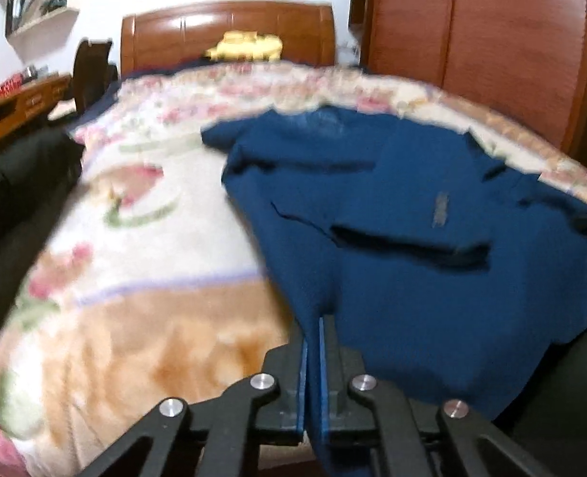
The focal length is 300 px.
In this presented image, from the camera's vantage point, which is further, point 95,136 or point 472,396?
point 95,136

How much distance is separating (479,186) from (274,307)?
24.2 centimetres

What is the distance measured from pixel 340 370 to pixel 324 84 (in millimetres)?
1264

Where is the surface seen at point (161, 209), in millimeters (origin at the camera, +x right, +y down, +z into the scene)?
(-156, -34, 322)

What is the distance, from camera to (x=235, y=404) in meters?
0.067

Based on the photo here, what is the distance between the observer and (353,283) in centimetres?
19.8

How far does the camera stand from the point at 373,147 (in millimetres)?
390

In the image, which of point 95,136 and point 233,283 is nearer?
point 233,283

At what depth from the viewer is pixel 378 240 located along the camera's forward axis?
226mm

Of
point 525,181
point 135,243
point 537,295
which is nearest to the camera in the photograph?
point 537,295

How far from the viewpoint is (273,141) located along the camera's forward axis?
0.385 meters

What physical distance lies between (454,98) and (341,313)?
973 millimetres

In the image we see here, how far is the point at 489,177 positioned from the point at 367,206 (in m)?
0.238

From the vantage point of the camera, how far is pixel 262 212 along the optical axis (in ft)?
0.797

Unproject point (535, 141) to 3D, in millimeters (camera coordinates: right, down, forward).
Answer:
(671, -282, 584)

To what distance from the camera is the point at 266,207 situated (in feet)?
0.830

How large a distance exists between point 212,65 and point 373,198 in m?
1.612

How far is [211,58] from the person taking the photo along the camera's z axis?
141.6 centimetres

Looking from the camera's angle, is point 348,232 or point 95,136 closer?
point 348,232

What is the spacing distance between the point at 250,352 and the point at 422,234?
154 millimetres

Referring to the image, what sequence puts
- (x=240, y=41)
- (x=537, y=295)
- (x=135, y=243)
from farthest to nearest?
(x=240, y=41)
(x=135, y=243)
(x=537, y=295)

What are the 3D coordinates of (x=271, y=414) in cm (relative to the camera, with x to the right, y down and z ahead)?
(-0.7, 4.7, 6.9)

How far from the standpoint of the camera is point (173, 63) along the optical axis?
4.960ft
